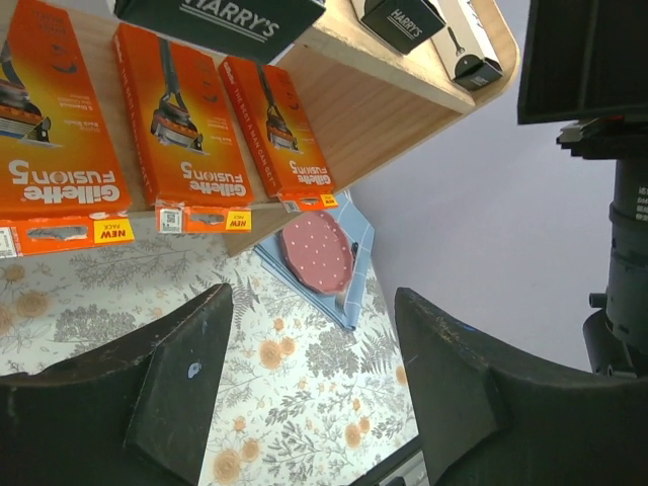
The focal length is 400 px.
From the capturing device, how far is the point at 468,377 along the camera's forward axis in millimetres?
78

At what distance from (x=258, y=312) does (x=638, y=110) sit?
57.2 centimetres

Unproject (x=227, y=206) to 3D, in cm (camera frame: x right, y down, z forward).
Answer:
(-8.3, -3.8, 37.1)

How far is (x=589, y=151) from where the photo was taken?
18.3 centimetres

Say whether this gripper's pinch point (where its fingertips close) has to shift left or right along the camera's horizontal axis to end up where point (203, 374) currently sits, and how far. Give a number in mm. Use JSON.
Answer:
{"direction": "left", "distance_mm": 31}

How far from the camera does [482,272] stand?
32.53 inches

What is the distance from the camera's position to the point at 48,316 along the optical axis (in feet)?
1.43

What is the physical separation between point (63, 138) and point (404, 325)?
10.70 inches

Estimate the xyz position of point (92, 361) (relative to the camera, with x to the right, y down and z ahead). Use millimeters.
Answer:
(-43, 22, 76)

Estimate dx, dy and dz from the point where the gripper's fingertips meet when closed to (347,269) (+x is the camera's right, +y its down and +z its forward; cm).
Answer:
(6.9, 3.1, 69.4)

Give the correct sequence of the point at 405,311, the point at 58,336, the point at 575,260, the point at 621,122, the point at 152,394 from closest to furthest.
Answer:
the point at 152,394 → the point at 405,311 → the point at 621,122 → the point at 58,336 → the point at 575,260

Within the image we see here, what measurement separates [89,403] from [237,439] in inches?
21.50

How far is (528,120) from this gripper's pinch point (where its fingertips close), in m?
0.12

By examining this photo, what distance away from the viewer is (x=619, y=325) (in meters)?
0.21

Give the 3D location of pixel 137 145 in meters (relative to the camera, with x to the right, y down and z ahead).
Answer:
(-0.151, -0.086, 0.333)

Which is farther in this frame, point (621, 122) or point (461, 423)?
point (621, 122)

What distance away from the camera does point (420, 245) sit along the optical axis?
921 millimetres

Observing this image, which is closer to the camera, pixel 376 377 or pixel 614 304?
pixel 614 304

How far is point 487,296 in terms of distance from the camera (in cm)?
81.9

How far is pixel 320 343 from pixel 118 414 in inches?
26.69

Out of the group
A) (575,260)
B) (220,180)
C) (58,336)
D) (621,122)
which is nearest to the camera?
(621,122)

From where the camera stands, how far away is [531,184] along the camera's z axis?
768 millimetres

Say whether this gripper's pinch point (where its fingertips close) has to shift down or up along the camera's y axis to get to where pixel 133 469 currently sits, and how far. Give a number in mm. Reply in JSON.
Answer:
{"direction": "down", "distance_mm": 24}

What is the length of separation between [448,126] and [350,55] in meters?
0.23

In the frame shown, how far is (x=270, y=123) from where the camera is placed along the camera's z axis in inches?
18.20

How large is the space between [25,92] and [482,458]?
33.5 centimetres

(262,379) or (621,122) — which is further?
(262,379)
